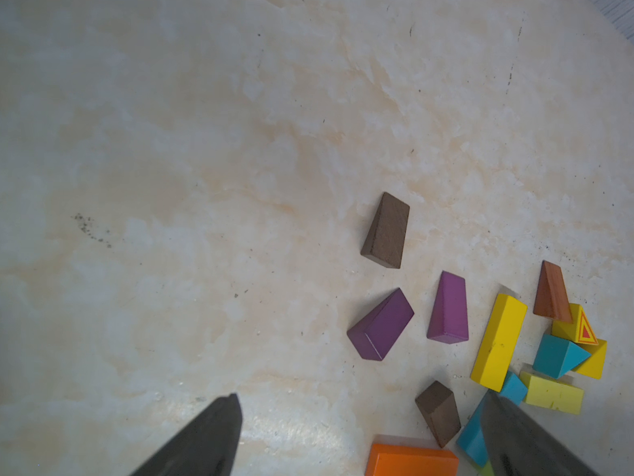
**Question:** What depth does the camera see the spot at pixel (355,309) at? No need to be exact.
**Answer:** Around 24 cm.

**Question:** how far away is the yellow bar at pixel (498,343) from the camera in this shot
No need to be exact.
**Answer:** Around 25 cm.

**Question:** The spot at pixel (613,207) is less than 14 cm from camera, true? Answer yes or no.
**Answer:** No.

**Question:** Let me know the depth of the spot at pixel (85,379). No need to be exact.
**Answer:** Around 20 cm.

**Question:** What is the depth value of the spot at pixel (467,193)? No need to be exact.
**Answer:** Around 26 cm.

